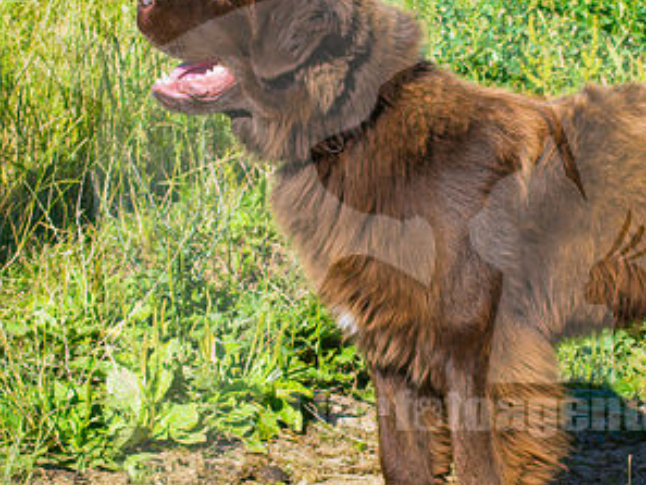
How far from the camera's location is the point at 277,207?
371cm

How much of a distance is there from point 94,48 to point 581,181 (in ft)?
10.5

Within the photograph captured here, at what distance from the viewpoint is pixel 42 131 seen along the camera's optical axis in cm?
579

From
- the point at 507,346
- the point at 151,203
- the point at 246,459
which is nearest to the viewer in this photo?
the point at 507,346

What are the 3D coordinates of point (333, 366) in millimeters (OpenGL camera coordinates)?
(43, -483, -4961)

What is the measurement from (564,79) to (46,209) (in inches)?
96.8

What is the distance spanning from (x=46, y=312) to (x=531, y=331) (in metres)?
2.04

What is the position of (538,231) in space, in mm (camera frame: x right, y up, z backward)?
(607, 31, -3556)

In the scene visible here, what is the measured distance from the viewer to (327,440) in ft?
15.4

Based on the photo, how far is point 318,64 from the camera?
3.46 m

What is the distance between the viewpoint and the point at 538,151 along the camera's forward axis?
11.7ft

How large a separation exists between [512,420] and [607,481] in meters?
0.96

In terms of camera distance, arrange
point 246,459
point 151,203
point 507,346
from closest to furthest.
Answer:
point 507,346
point 246,459
point 151,203

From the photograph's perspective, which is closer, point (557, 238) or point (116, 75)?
point (557, 238)

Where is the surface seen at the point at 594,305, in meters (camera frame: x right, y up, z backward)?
(0.79, -0.18, -3.67)

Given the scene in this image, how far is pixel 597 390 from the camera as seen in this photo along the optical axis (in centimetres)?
504

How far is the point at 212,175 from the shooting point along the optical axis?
18.4 feet

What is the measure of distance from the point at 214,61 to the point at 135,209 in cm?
197

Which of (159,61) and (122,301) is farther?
(159,61)

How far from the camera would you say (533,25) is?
21.0 feet

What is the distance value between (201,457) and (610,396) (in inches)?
65.3

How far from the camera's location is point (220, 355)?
15.9 feet

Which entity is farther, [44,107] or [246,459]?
[44,107]
